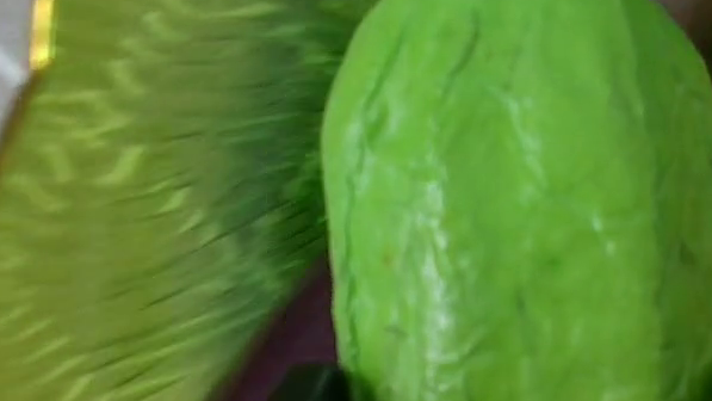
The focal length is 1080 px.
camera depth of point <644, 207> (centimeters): 9.5
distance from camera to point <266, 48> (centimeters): 20.0
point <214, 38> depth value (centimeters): 19.8
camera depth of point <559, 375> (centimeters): 9.3
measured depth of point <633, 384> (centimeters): 9.2
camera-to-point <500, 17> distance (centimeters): 10.0
